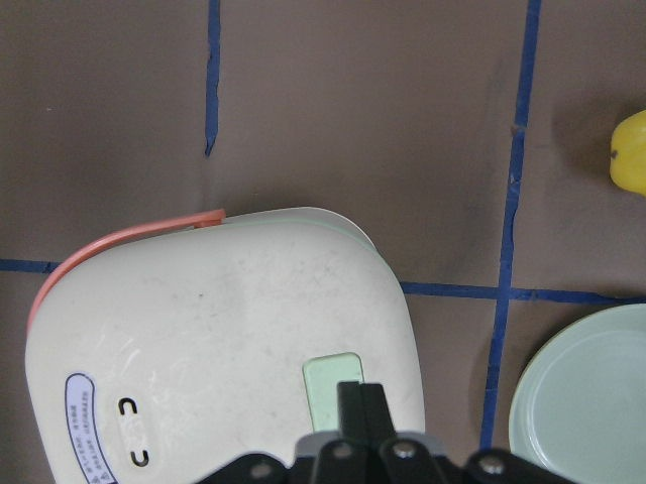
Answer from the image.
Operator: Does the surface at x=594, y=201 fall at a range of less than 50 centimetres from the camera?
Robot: Yes.
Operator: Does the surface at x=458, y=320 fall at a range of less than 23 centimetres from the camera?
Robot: No.
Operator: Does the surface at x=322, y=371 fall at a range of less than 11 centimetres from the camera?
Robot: No.
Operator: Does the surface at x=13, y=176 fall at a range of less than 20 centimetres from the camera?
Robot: No.
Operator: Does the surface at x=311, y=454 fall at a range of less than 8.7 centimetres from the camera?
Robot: No.
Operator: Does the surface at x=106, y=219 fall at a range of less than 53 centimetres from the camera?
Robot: Yes.
